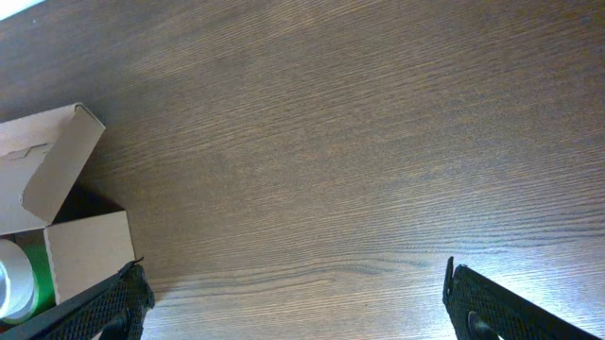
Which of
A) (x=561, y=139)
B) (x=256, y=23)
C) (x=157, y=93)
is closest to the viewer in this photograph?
(x=561, y=139)

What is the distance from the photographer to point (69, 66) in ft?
1.302

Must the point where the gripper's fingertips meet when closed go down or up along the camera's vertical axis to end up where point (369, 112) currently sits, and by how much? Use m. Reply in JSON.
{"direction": "up", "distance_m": 0.093}

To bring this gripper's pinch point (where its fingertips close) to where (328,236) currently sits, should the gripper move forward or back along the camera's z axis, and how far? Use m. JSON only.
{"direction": "forward", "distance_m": 0.239}

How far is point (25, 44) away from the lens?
0.410 metres

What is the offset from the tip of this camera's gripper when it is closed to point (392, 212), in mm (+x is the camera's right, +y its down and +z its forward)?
(97, 11, 225)

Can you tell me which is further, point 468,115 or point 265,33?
point 265,33

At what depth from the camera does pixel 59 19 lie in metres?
0.398

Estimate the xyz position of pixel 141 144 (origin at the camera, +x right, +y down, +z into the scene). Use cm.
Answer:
(-19.6, -3.1, 37.8)

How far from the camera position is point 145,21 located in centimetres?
37.2

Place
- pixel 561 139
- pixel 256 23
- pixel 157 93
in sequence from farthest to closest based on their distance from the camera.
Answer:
pixel 157 93
pixel 256 23
pixel 561 139

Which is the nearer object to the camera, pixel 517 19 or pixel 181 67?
pixel 517 19

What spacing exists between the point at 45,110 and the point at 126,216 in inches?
7.35

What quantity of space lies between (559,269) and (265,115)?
1.085ft

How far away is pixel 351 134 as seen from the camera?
32.6cm

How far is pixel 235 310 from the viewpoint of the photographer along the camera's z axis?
0.360 metres

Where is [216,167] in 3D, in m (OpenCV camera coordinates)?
(-0.098, -0.001, 0.359)

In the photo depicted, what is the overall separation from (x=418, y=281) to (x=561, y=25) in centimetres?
28.1

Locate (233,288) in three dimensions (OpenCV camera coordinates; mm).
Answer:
(-77, 141, 359)

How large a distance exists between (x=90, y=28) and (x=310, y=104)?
0.305 meters

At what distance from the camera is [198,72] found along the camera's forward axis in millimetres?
359

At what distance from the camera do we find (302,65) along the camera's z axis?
13.13 inches

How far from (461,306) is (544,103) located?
0.292 meters

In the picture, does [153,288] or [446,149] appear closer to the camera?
[446,149]

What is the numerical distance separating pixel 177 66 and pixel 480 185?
35.9cm

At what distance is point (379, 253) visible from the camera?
0.324 meters

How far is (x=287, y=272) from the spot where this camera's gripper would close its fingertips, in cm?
26.4
